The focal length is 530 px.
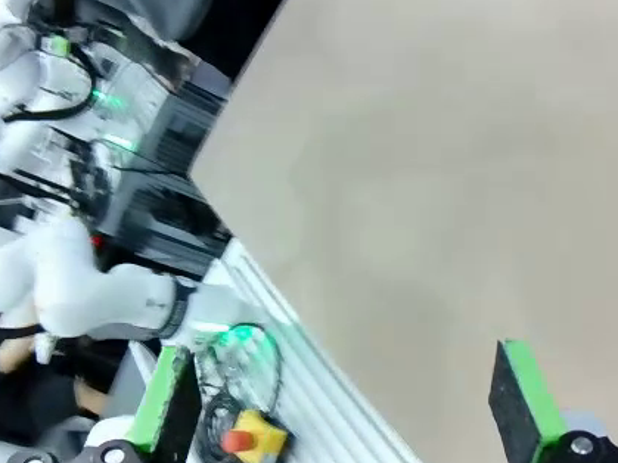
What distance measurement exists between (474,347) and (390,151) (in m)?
0.285

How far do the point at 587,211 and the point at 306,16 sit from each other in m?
0.688

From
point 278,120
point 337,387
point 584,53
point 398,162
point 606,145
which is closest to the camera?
point 606,145

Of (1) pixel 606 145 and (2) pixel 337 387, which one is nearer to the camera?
(1) pixel 606 145

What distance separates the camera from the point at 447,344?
1.718ft

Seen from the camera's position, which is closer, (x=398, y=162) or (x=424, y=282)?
(x=424, y=282)

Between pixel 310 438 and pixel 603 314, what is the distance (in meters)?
0.548

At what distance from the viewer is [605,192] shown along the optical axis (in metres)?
0.439

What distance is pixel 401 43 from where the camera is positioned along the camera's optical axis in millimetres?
722

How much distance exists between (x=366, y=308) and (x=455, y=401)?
0.167 meters

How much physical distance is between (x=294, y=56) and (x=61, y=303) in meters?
0.590

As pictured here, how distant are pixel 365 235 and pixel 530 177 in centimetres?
22.8

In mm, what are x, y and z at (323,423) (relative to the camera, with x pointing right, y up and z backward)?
(22, -304, -807)

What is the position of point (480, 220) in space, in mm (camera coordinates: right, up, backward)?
(179, 11, -540)

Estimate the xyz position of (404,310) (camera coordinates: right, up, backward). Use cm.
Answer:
(10.6, -8.8, -58.2)

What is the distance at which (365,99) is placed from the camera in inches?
29.31

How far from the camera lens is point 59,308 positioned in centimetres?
80.1

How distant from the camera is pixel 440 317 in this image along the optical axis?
0.542 m

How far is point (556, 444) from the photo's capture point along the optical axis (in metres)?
0.111

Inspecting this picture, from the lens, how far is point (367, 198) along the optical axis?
2.230 feet

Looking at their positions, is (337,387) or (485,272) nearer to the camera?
(485,272)

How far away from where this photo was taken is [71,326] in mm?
827

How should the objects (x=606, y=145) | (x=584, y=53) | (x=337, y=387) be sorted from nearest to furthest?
(x=606, y=145), (x=584, y=53), (x=337, y=387)
